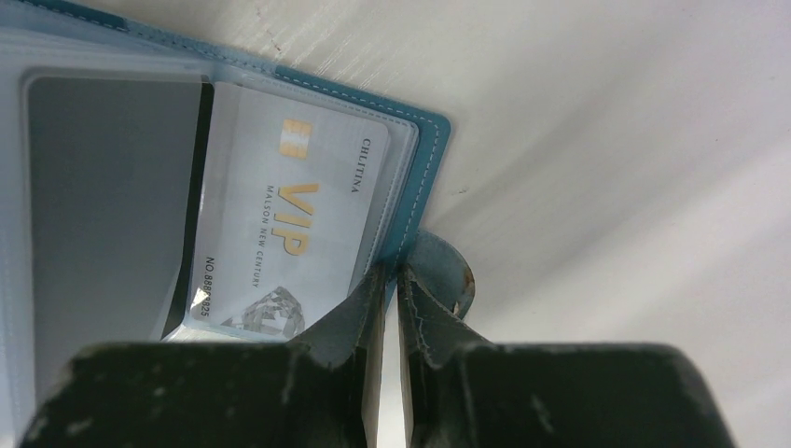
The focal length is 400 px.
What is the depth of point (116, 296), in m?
0.10
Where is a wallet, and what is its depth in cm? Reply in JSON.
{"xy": [218, 179], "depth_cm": 12.5}
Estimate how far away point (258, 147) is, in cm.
12.3
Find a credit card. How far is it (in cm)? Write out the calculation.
Pixel: (295, 154)
Edges: (202, 204), (361, 235)
Size in the image = sqrt((361 - 202)^2 + (235 - 204)^2) = 162 px
Actual size: about 5.2 cm
Distance = focal length * actual size / size in the image = 400 * 5.2 / 162 = 12.8 cm
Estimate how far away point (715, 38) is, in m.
0.13
